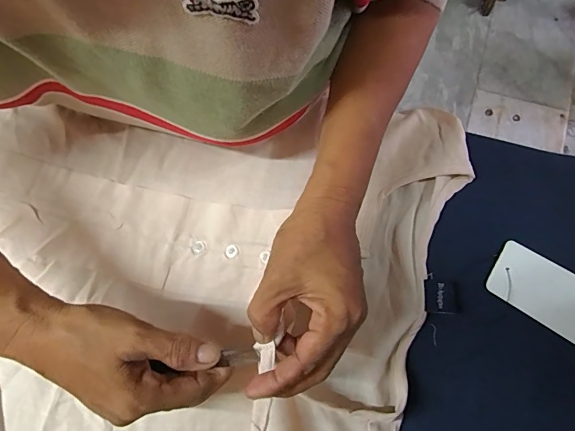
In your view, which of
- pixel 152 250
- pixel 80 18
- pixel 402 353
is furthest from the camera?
pixel 152 250

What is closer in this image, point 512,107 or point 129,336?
point 129,336

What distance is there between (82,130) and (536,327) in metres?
0.42

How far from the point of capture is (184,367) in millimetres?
239

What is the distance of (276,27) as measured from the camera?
0.602 ft

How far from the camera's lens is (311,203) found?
24.1 cm

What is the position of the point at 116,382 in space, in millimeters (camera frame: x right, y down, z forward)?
(-96, 95, 231)

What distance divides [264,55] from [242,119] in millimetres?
57

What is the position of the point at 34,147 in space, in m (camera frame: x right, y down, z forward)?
(-0.224, -0.060, 0.366)

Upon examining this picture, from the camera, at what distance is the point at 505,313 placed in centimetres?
29.9

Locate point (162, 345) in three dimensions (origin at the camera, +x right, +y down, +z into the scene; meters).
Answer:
(-0.073, 0.077, 0.238)

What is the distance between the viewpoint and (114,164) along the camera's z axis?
0.35m

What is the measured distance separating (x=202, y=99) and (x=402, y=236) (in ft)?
0.62

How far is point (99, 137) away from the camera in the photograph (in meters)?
0.36

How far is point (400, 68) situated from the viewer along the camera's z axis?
25.6 centimetres

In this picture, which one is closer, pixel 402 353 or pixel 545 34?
pixel 402 353

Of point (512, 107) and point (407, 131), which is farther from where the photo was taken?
point (512, 107)

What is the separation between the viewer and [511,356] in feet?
0.97

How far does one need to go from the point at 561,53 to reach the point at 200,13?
4.913 feet

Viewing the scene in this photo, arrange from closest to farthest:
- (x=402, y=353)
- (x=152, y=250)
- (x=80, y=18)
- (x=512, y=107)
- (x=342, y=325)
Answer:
(x=80, y=18)
(x=342, y=325)
(x=402, y=353)
(x=152, y=250)
(x=512, y=107)

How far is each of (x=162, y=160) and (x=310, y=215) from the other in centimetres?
17.4

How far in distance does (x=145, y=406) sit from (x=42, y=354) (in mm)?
64

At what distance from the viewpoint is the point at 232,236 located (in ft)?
1.06
